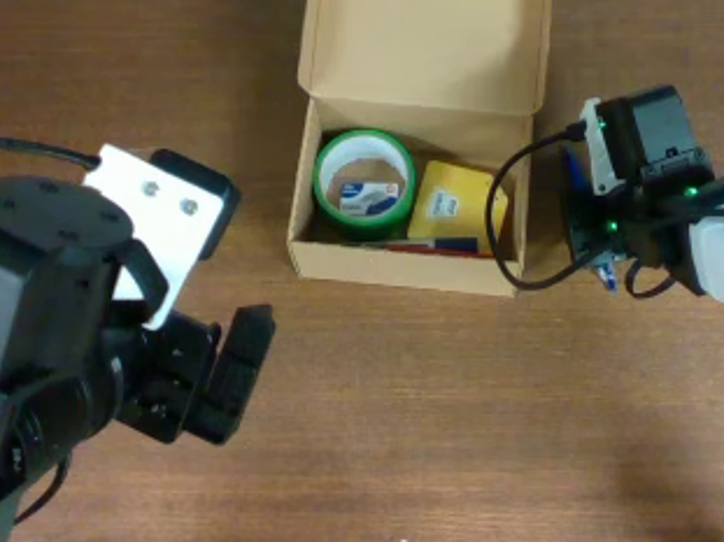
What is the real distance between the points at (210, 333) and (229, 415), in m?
0.052
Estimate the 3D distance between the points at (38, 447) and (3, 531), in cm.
3.6
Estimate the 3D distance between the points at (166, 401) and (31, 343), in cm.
12.7
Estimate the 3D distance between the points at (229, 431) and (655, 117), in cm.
37.0
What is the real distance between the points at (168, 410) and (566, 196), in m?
0.428
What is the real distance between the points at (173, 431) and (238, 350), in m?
0.048
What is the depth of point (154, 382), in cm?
50.2
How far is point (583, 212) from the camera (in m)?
0.851
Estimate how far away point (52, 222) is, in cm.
38.9
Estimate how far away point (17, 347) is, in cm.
37.9
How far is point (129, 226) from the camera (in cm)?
40.8
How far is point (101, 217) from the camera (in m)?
0.407
